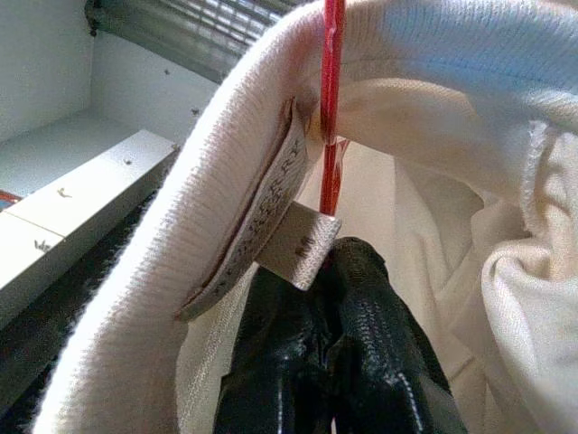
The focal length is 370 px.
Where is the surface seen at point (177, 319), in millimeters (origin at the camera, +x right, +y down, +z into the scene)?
(-18, 18, 62)

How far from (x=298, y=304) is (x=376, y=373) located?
0.056ft

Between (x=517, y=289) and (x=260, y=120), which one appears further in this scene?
(x=517, y=289)

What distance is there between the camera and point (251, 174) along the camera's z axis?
6.2 cm

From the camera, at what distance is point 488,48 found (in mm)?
67

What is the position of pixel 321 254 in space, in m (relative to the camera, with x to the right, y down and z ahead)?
(0.007, 0.007, 0.069)

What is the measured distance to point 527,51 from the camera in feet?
0.217

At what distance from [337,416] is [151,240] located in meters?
0.042

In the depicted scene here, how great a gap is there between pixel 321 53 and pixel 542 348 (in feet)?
0.278

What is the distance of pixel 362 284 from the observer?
0.221ft

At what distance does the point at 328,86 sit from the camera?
67 millimetres

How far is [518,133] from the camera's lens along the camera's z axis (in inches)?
3.18

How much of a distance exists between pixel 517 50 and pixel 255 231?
0.059 metres

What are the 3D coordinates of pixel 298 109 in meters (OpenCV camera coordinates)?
(0.002, -0.019, 0.067)

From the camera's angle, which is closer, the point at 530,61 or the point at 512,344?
the point at 530,61

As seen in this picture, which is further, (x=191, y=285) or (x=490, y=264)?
(x=490, y=264)

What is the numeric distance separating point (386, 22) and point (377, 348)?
0.186 ft

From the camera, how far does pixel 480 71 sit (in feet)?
0.234

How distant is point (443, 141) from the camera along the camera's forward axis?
0.302 ft

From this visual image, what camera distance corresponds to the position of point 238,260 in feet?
0.214
